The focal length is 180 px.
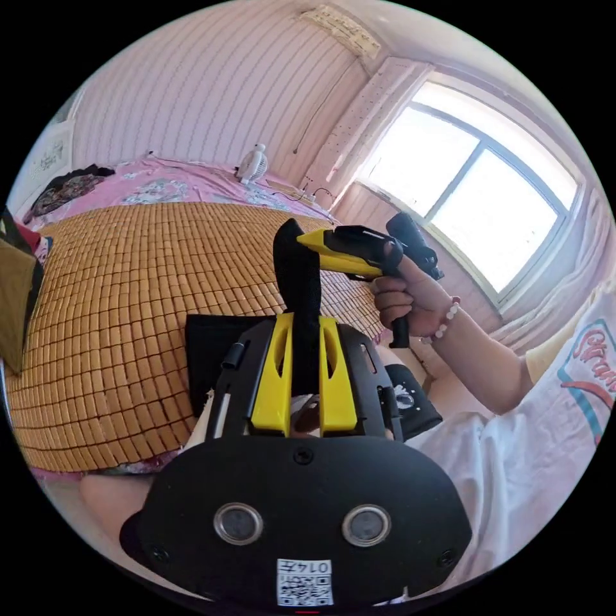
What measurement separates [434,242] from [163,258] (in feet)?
6.072

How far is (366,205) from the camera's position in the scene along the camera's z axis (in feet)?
5.407

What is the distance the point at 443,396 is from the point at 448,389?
102 millimetres

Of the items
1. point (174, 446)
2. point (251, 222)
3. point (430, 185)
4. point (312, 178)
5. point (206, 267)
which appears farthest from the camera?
point (312, 178)

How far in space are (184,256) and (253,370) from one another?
51.6 centimetres

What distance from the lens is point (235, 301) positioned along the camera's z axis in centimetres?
42.1

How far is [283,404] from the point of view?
0.218 ft

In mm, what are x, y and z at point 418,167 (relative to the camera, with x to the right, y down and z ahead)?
(1109, -1510, 1278)

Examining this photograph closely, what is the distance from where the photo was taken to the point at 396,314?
19.3 cm

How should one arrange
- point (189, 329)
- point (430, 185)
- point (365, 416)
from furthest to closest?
point (430, 185), point (189, 329), point (365, 416)

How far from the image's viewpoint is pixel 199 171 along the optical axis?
92.9 centimetres

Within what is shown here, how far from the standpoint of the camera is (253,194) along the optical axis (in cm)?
97.6

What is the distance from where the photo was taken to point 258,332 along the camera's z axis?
0.330ft

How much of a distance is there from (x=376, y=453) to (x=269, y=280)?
0.519m

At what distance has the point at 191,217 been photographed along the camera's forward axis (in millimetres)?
544

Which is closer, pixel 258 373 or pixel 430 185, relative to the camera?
pixel 258 373

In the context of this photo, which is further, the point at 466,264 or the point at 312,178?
the point at 312,178

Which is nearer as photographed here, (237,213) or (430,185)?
(237,213)

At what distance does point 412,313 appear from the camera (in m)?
0.203

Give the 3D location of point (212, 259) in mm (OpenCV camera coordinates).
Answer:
(-288, -162, 475)

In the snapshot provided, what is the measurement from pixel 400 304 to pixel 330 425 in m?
0.168

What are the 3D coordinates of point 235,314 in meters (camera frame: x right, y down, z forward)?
(-0.171, 0.000, 0.396)

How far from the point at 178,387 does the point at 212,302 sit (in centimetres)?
20.5
